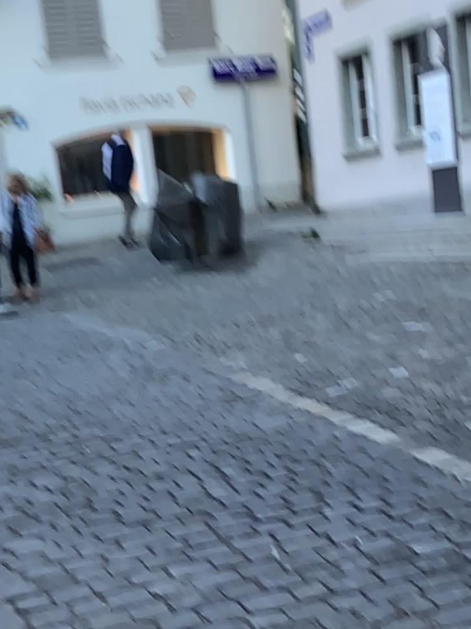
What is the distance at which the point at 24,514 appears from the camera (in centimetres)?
395

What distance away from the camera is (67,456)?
15.3 feet

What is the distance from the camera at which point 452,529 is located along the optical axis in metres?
3.47

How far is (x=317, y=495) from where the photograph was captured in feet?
12.8
